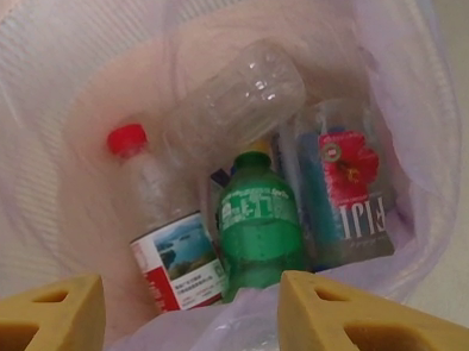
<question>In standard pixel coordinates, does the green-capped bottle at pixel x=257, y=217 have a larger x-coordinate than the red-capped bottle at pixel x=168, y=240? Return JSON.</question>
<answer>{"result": "yes"}</answer>
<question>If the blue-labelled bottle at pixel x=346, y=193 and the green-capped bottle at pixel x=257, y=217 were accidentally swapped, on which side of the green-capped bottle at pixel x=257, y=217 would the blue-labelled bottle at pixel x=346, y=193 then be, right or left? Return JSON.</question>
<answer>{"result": "left"}</answer>
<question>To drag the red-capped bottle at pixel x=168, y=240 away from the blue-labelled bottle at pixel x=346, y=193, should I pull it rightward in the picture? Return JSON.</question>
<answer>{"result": "no"}</answer>
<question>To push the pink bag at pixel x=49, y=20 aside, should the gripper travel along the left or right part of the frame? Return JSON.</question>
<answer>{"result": "left"}</answer>
